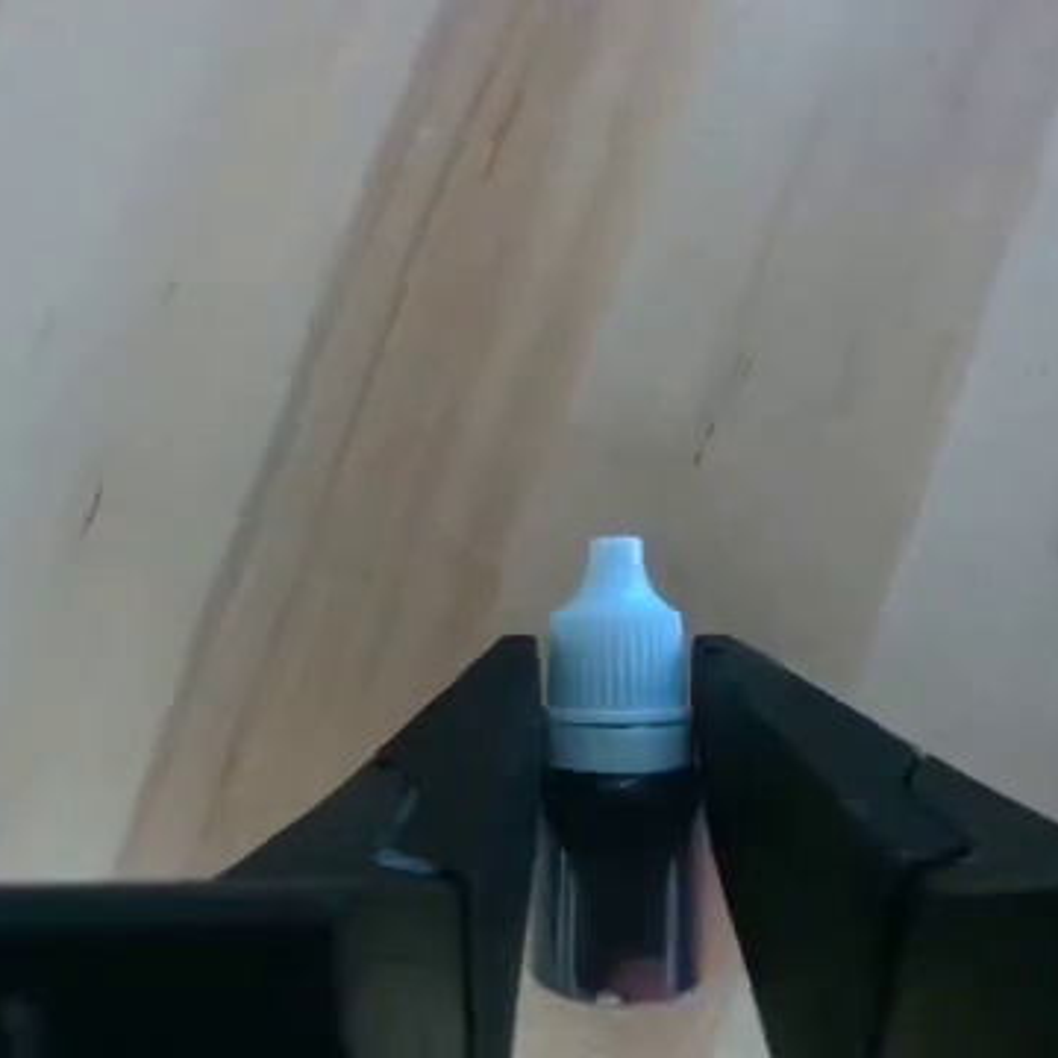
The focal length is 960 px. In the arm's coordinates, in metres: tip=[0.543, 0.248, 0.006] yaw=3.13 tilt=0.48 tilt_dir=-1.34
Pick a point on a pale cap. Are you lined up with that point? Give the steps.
Pale cap: at (612, 733)
Spot straight below the gripper: (637, 688)
Offset right in the image ≈ -0.002 m
Offset up in the image ≈ -0.003 m
Image right, in the arm's axes = (cos(yaw), sin(yaw)) = (cos(3.13), sin(3.13)) = (-1.000, 0.012)
Image up, in the arm's axes = (-sin(yaw), cos(yaw)) = (-0.012, -1.000)
Move = offset right * image right + offset up * image up = -0.002 * (-1.000, 0.012) + (-0.003) * (-0.012, -1.000) = (0.002, 0.003) m
New position = tip + move = (0.543, 0.248) + (0.002, 0.003) = (0.545, 0.251) m
Distance to move = sqrt(0.002^2 + 0.003^2) = 0.004 m
Lined up (within 0.02 m)? 0.004 < 0.02, so yes
